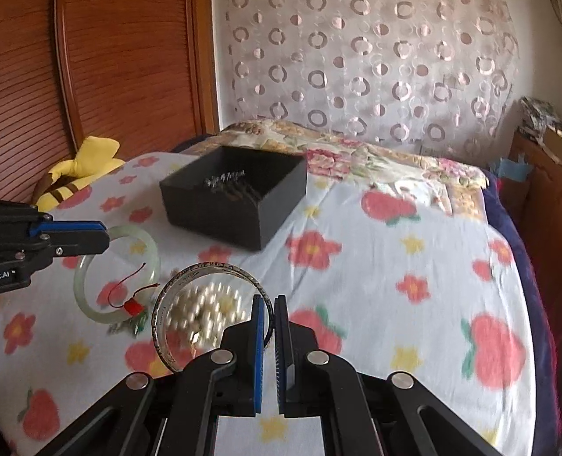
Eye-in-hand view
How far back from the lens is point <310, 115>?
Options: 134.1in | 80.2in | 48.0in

80.2in

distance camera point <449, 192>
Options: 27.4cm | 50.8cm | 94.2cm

94.2cm

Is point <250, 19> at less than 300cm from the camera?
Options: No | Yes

Yes

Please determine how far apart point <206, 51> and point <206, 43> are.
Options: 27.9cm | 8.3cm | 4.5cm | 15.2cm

8.3cm

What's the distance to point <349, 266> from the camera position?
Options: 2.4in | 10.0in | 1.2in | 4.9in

10.0in

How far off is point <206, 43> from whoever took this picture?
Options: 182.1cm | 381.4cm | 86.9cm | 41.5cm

182.1cm

